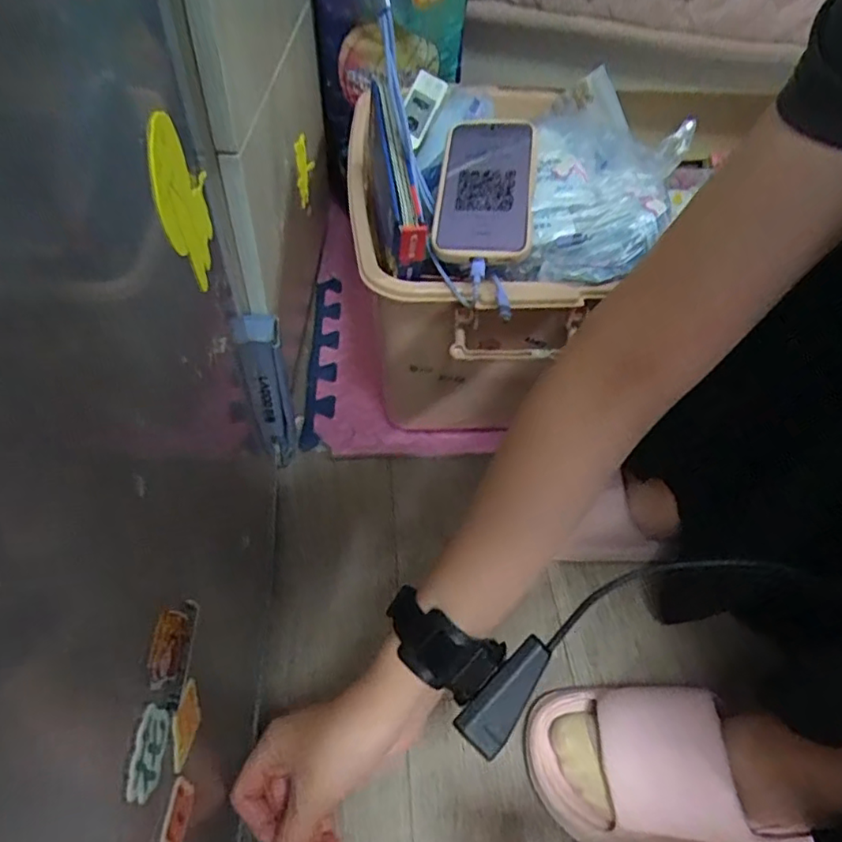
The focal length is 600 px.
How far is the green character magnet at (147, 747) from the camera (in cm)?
24.2
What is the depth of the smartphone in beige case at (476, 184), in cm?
51.7
